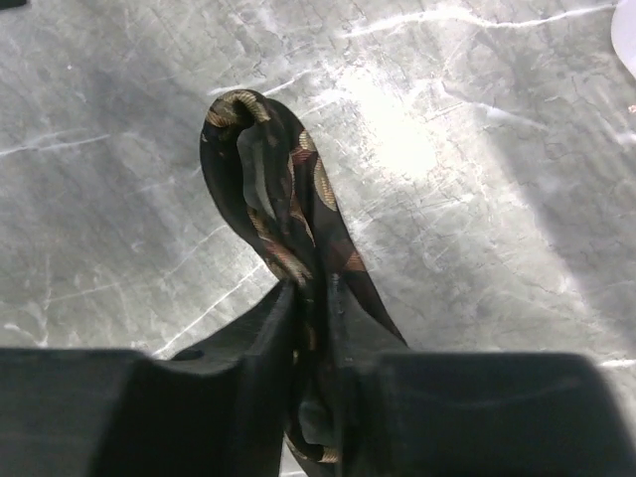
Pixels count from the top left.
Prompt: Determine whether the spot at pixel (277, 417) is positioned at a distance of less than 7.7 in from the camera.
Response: Yes.

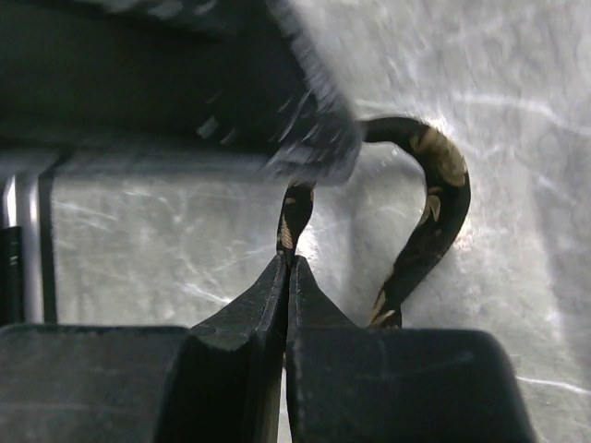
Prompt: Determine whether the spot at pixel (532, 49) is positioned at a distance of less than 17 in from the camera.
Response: Yes.

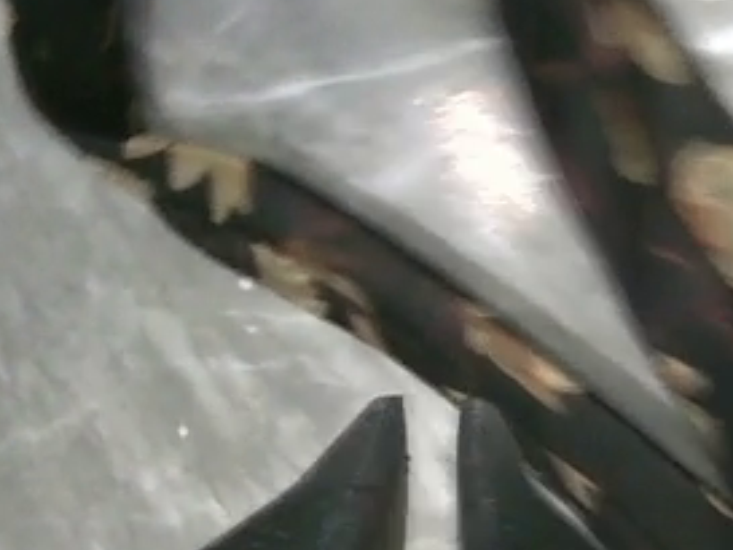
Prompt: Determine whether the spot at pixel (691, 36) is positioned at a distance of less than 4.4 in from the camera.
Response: No.

